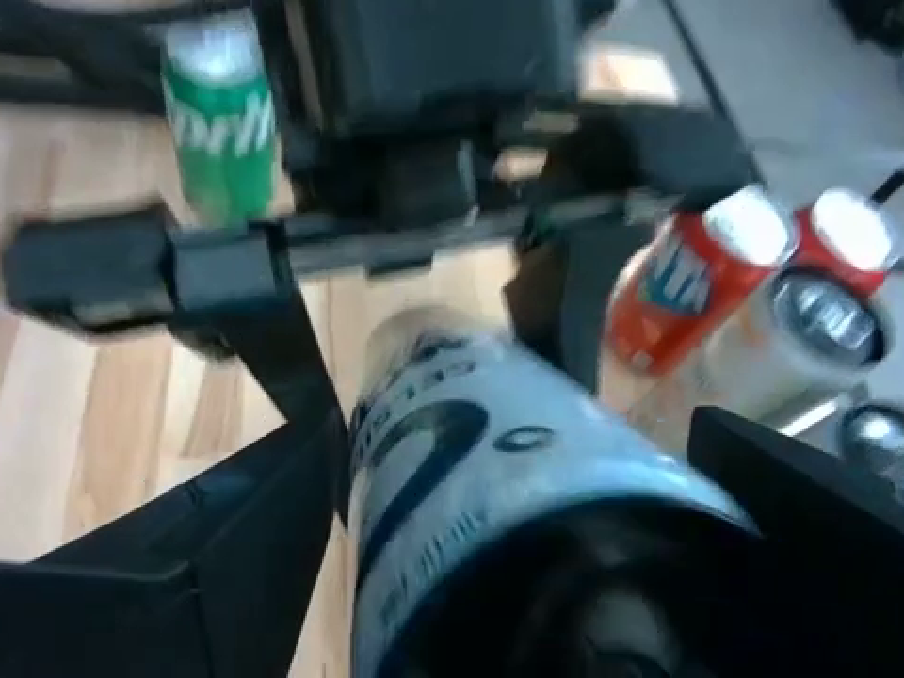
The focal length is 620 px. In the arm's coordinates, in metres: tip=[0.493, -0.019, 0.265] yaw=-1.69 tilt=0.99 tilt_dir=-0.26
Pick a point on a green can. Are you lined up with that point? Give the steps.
Green can: pixel (215, 76)
Where the gripper would land if it went straight down: (531, 439)
Offset right in the image ≈ -0.135 m
Offset up in the image ≈ 0.282 m
Image right, in the arm's axes = (cos(yaw), sin(yaw)) = (cos(-1.69), sin(-1.69)) = (-0.119, -0.993)
Image up, in the arm's axes = (-sin(yaw), cos(yaw)) = (0.993, -0.119)
Move = offset right × image right + offset up × image up = -0.135 × (-0.119, -0.993) + 0.282 × (0.993, -0.119) = (0.296, 0.100) m
New position = tip + move = (0.493, -0.019) + (0.296, 0.100) = (0.789, 0.081) m
Length of the move = √(0.296² + 0.100²) = 0.312 m
Lined up (within 0.02 m)? 0.312 ≥ 0.02, so no
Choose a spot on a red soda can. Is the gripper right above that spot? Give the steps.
Red soda can: pixel (722, 247)
Where the gripper would land if it went straight down: (531, 439)
Offset right in the image ≈ 0.143 m
Offset up in the image ≈ 0.171 m
Image right, in the arm's axes = (cos(yaw), sin(yaw)) = (cos(-1.69), sin(-1.69)) = (-0.119, -0.993)
Image up, in the arm's axes = (-sin(yaw), cos(yaw)) = (0.993, -0.119)
Move = offset right × image right + offset up × image up = 0.143 × (-0.119, -0.993) + 0.171 × (0.993, -0.119) = (0.153, -0.162) m
New position = tip + move = (0.493, -0.019) + (0.153, -0.162) = (0.646, -0.181) m
Length of the move = √(0.153² + (-0.162)²) = 0.223 m
Lined up (within 0.02 m)? 0.223 ≥ 0.02, so no
